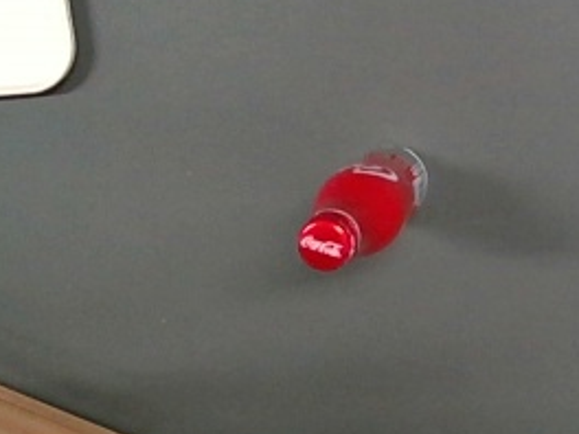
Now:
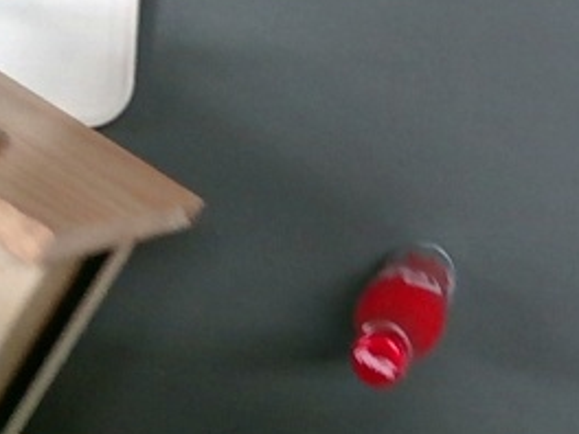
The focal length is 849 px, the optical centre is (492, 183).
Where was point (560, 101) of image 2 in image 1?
out of view
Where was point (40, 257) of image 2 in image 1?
moved
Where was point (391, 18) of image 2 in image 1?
out of view
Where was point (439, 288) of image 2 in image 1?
[396, 175]
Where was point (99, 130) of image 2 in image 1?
[51, 92]
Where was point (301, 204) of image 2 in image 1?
[260, 129]
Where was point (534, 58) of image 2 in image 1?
out of view
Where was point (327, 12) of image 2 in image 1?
out of view
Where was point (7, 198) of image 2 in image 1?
moved
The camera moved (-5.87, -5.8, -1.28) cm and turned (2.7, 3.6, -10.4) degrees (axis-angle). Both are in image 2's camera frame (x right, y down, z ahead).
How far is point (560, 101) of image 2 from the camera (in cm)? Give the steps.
In image 1: out of view, so can't triangulate
Depth ≈ 59.7 cm
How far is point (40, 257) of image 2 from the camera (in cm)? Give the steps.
In image 1: it moved, so can't triangulate
Depth ≈ 25.0 cm
